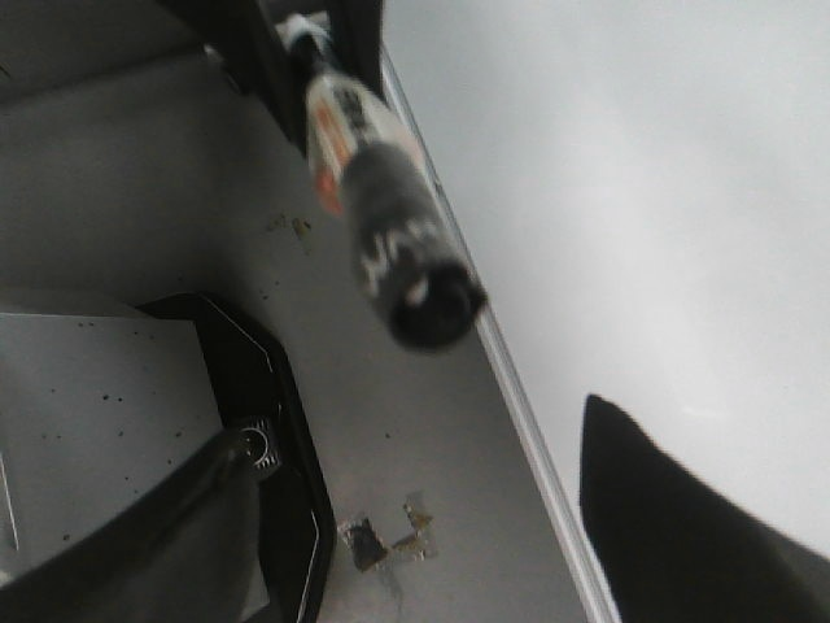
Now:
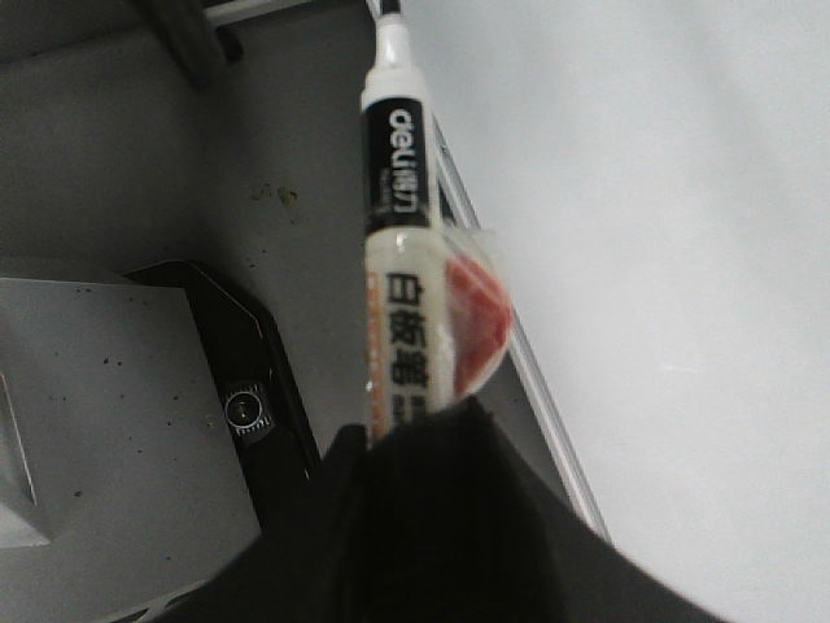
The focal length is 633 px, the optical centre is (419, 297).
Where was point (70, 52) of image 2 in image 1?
[91, 85]
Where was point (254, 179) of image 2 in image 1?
[268, 211]
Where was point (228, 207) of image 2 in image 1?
[242, 238]
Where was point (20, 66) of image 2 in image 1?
[40, 99]
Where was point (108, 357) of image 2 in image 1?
[108, 393]
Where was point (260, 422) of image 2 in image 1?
[265, 460]
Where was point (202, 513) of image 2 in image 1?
hidden
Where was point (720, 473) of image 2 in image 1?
hidden
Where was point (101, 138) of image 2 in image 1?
[118, 169]
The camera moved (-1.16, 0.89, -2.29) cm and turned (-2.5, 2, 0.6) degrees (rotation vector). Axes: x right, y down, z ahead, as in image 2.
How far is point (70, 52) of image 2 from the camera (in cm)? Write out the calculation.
Match in image 1: (91, 85)
Lens distortion: small
Without the rotation = (91, 85) rotated by (2.5, -2, -0.6) degrees = (54, 53)
Parallax in x = 54 - 70 = -16 px
Pixels from centre = 54 - 419 = -365 px
Depth = (focal length × move right - pixels from centre × move ahead) / parallax = (633 × (-1.16) - (-365) × (-2.29)) / (-16) = (-734.28 - 835.85) / (-16) = -1570.13 / (-16) = 98.1 cm
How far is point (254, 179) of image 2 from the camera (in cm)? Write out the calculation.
Match in image 1: (268, 211)
Lens distortion: small
Without the rotation = (268, 211) rotated by (2.5, -2, -0.6) degrees = (242, 184)
Parallax in x = 242 - 254 = -12 px
Pixels from centre = 242 - 419 = -177 px
Depth = (focal length × move right - pixels from centre × move ahead) / parallax = (633 × (-1.16) - (-177) × (-2.29)) / (-12) = (-734.28 - 405.33) / (-12) = -1139.61 / (-12) = 95.0 cm
